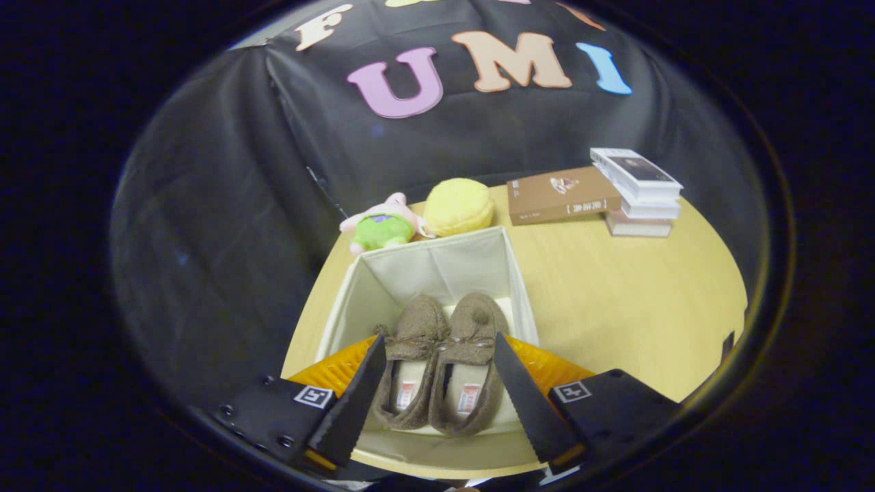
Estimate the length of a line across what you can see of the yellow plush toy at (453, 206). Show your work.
Actual size: about 14.8 cm
Endpoints: (424, 213), (490, 198)
Apparent size = sqrt((490 - 424)^2 + (213 - 198)^2) = 68 px
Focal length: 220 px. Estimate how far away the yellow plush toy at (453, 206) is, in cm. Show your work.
Distance from the camera = focal length * actual size / apparent size = 220 * 14.8 / 68 = 47.9 cm
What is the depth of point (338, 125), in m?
0.620
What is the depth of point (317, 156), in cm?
68.6
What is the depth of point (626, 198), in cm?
35.5
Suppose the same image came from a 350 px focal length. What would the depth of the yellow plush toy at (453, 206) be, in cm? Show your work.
Distance from the camera = focal length * actual size / apparent size = 350 * 14.8 / 68 = 76.2 cm
